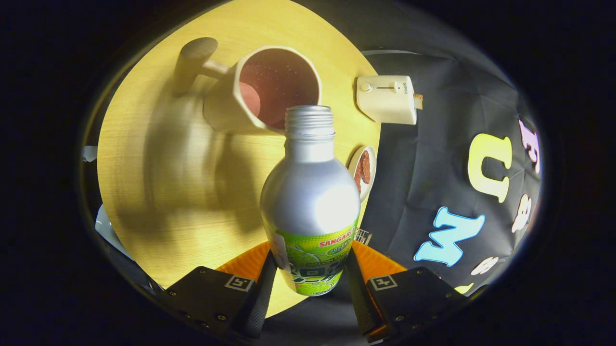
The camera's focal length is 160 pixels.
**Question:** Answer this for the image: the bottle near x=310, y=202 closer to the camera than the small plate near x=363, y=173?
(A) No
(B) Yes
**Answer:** B

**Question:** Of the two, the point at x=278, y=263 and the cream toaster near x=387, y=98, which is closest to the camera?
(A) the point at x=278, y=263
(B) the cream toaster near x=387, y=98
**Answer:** A

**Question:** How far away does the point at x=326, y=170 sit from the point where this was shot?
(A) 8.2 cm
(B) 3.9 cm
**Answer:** A

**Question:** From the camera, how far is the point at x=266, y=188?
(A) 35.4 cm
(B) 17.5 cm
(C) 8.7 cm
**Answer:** C

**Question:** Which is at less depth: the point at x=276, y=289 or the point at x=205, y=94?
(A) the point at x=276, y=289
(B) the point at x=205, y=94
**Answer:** B

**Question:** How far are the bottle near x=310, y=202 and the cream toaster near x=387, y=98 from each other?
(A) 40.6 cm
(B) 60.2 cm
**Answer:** A

